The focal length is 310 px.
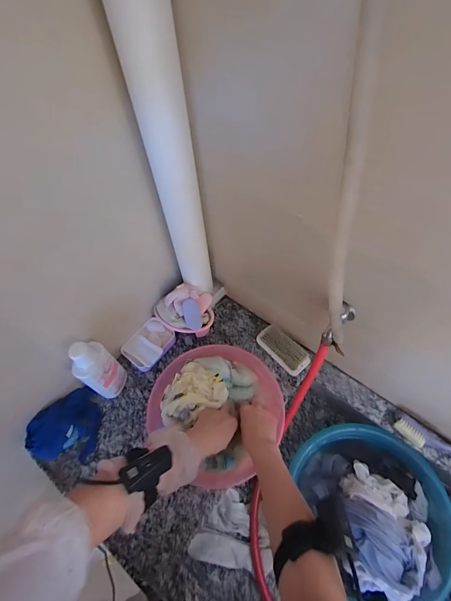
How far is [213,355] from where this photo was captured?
28.35 inches

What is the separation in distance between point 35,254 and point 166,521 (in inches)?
22.51

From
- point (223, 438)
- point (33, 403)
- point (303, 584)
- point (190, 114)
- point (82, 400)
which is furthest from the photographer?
point (82, 400)

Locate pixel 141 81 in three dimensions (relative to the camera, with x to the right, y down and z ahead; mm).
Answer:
(-109, -285, 408)

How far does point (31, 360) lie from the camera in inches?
23.24

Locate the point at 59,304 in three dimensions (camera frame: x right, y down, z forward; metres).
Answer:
(-0.321, 0.008, 0.607)

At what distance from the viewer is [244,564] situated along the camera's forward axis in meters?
0.720

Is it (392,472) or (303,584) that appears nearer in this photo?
(303,584)

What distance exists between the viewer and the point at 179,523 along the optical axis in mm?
632

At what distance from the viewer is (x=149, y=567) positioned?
0.597m

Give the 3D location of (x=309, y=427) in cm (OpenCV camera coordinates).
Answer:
(23.6, 35.6, 88.0)

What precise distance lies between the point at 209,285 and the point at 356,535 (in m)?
0.620

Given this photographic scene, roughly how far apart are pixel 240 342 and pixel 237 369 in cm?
14.0

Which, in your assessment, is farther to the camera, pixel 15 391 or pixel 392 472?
pixel 392 472

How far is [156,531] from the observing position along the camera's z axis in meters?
0.624

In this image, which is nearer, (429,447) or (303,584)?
(303,584)

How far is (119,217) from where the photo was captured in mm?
662

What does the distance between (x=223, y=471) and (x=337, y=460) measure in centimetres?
32.7

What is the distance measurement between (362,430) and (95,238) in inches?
29.53

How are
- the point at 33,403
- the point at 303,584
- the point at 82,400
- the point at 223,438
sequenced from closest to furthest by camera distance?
the point at 303,584
the point at 223,438
the point at 33,403
the point at 82,400

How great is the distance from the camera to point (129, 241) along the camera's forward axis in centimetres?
70.3

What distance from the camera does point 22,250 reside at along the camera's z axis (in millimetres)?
505

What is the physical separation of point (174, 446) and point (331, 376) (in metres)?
0.449
